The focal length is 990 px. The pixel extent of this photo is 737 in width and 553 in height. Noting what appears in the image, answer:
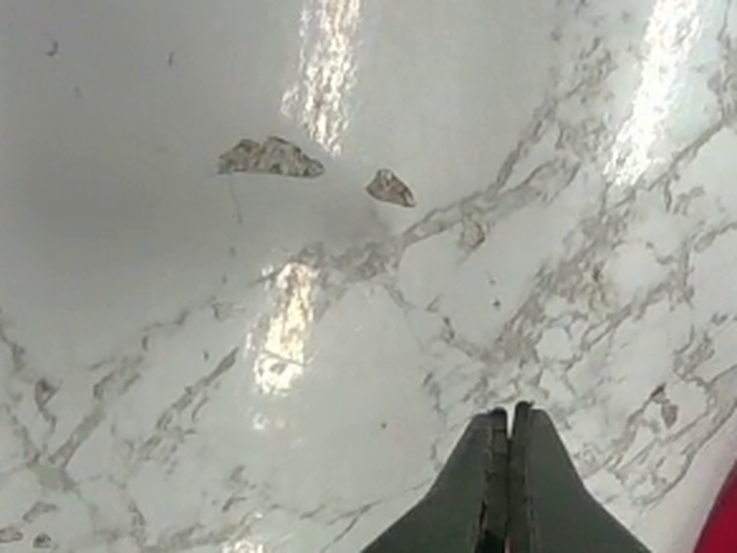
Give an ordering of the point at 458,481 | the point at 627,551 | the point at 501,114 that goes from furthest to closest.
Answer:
the point at 501,114 > the point at 458,481 > the point at 627,551

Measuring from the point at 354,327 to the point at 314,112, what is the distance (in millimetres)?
40

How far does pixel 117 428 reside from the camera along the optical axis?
17.2 cm

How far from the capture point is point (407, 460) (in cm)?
19.6

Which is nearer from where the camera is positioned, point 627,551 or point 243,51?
point 627,551

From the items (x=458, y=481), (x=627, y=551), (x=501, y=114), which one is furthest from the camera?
(x=501, y=114)

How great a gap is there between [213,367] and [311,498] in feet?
0.120

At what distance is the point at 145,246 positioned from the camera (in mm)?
159

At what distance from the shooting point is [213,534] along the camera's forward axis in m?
0.188

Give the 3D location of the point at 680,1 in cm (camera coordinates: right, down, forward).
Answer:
(5.4, -4.8, 16.9)

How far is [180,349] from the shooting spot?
0.169m

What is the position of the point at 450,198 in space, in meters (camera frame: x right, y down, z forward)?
(0.014, -0.013, 0.172)

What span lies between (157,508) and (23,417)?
30 mm

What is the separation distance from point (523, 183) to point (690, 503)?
104 millimetres

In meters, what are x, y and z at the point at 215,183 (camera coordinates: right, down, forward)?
(-0.023, -0.014, 0.158)

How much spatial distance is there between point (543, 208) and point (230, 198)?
5.6 centimetres

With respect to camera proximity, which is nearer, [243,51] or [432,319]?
[243,51]

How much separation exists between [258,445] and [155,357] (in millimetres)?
27

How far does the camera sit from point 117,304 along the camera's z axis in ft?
0.532

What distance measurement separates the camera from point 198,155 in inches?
6.10

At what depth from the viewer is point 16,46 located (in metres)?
0.141

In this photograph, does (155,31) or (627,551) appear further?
(155,31)

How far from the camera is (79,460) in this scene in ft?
0.565
